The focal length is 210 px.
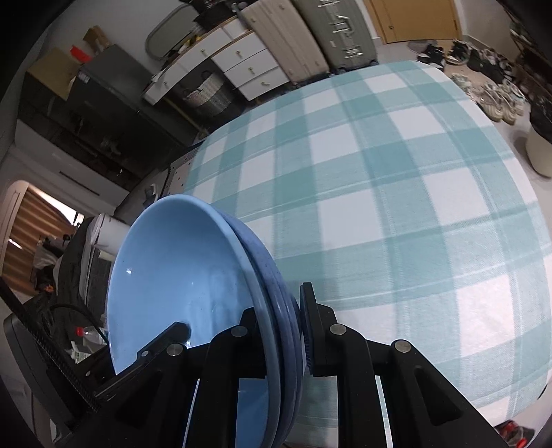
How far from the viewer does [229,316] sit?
0.165m

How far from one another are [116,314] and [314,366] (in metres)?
0.171

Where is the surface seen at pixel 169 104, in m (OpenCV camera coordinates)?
(-0.969, -1.119, 1.308)

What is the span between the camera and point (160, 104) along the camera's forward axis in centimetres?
133.6

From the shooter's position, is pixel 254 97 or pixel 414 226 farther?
pixel 254 97

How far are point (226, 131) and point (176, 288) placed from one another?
1.617ft

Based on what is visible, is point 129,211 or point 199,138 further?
point 129,211

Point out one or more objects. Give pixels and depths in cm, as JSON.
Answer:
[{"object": "checked table", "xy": [396, 173], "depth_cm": 24.8}]

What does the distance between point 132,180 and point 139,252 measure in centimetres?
275.2

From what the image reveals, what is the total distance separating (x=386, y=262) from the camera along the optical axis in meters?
0.218

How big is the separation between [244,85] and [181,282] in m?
1.553

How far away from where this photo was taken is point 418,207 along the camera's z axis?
0.720 feet

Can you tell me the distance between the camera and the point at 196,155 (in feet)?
1.805

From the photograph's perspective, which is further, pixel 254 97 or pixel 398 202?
pixel 254 97

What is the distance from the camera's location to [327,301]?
0.774 ft

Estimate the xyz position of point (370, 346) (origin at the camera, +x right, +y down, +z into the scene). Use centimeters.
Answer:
(3.4, 4.3, 7.2)

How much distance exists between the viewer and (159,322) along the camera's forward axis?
0.157m

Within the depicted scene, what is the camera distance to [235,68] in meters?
1.061
